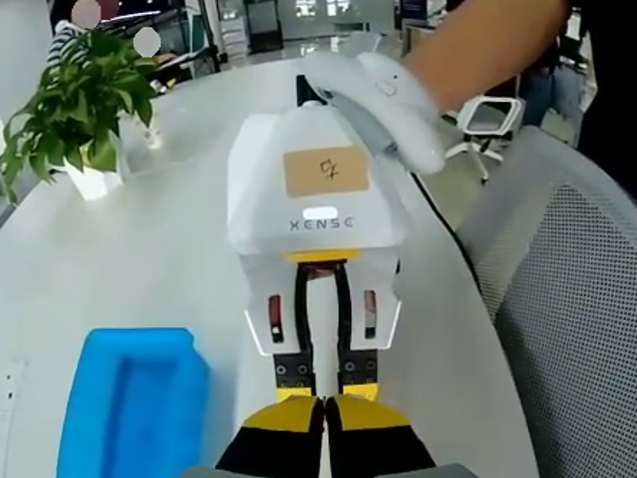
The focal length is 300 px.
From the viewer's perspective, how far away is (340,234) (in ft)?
0.297

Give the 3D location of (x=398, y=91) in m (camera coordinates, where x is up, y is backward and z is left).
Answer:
(0.047, -0.087, -0.025)

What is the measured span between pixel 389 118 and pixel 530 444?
256 mm

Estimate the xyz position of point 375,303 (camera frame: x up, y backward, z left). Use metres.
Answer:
(-0.034, -0.157, -0.030)

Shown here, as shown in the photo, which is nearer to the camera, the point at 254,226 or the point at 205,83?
the point at 254,226

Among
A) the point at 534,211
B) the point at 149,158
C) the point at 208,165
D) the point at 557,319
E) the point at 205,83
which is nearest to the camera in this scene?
the point at 557,319

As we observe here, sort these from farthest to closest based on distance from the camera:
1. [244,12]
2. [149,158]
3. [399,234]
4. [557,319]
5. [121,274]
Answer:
1. [244,12]
2. [149,158]
3. [121,274]
4. [557,319]
5. [399,234]

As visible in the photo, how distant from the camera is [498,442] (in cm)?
16.4

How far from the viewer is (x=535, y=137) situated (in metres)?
0.229

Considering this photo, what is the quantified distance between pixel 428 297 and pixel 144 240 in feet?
1.253

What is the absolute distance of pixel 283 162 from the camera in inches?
3.60

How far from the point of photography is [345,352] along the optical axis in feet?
0.518

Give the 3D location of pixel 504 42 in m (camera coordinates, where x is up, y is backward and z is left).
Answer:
(0.146, -0.155, -0.133)

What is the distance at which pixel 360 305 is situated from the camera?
0.157m

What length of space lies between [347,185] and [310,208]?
0.013 m

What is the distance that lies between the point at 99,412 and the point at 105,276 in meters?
0.212

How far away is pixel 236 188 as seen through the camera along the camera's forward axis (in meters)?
0.101

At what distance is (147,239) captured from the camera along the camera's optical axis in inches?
15.51

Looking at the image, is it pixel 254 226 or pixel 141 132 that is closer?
pixel 254 226

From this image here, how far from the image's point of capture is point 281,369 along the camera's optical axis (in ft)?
0.521

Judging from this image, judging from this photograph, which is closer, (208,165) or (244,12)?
(208,165)

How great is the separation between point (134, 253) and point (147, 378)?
0.204 m

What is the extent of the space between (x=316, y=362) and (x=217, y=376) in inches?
3.50
